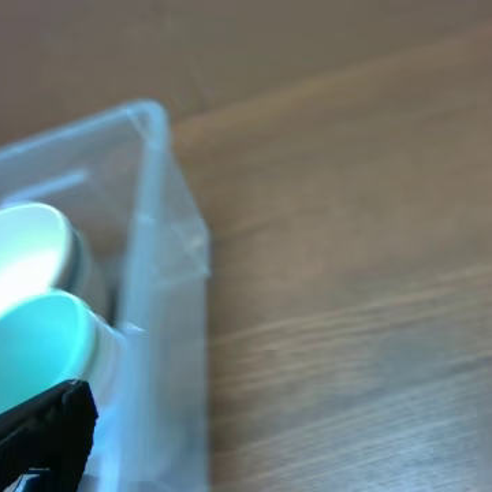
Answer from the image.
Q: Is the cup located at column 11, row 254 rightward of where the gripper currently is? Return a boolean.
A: false
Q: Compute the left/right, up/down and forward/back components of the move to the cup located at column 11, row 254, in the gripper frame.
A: left: 26.9 centimetres, down: 10.8 centimetres, forward: 29.5 centimetres
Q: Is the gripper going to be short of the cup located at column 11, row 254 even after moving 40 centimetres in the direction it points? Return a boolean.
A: false
